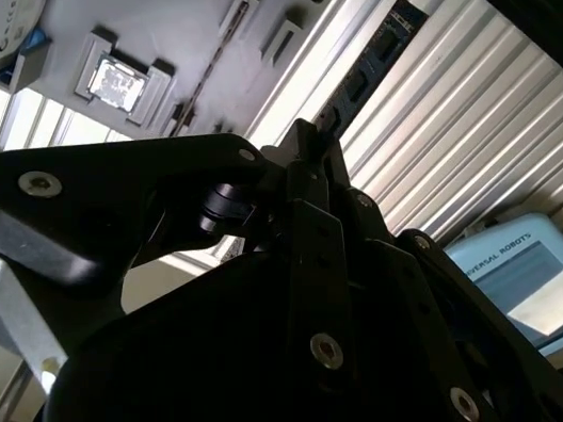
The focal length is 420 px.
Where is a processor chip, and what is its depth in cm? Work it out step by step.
Position in the image: (116, 83)
Edge pixels: (107, 104), (126, 65)
Size in pixels = sqrt((126 - 107)^2 + (104 - 65)^2) = 43 px
Physical size ≈ 3.5 cm
Distance from the camera = focal length * physical size / size in pixels = 420 * 3.5 / 43 = 34.2 cm
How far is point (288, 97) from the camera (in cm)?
34.7
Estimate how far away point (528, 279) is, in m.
0.41
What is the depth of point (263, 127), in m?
0.36
